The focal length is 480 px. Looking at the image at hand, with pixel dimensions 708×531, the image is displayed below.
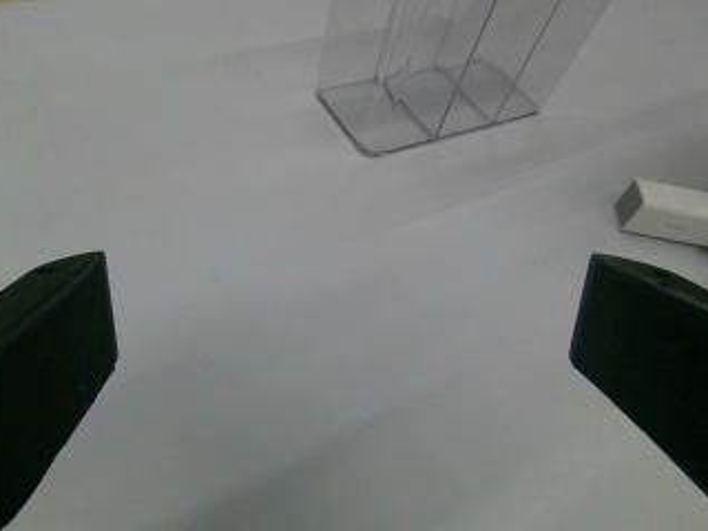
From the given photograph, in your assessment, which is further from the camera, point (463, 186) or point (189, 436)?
point (463, 186)

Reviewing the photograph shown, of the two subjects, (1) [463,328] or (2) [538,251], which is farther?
(2) [538,251]

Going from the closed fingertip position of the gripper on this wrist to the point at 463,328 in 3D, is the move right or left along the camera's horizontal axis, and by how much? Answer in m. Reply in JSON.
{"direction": "right", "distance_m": 0.043}

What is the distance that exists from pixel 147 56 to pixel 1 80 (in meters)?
0.074

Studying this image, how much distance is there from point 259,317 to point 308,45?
0.640 feet

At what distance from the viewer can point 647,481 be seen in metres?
0.173

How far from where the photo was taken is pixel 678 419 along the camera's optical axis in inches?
3.19

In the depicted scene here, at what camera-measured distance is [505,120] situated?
28.6 centimetres

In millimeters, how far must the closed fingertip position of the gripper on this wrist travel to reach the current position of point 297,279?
83

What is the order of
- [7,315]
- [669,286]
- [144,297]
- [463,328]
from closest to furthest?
[7,315] → [669,286] → [144,297] → [463,328]

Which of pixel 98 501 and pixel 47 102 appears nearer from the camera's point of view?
pixel 98 501

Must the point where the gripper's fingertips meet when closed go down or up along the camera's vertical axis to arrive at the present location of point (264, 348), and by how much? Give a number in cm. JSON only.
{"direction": "down", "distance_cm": 2.8}

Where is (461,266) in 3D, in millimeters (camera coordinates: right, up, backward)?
(46, -1, -214)

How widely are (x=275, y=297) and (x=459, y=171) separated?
123mm

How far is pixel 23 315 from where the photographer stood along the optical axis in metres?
0.061

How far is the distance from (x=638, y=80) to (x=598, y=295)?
1.057ft

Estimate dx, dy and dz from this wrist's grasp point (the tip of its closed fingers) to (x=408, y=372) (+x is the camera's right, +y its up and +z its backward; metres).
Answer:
(0.020, -0.037, -0.066)

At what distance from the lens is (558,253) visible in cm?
23.1

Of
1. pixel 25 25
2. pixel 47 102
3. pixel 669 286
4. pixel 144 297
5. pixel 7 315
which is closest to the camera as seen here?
pixel 7 315

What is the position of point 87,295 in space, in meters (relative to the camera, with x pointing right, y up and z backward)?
(-0.043, -0.005, -0.074)

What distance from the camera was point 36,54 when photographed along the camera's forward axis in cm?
24.3

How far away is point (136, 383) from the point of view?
15.4 cm

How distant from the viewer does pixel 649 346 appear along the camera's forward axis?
0.085 meters

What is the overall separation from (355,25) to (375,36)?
0.045 ft

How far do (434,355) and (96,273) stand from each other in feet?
0.440

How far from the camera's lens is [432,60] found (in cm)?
21.3

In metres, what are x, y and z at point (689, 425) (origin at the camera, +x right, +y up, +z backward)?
(0.052, -0.025, -0.079)
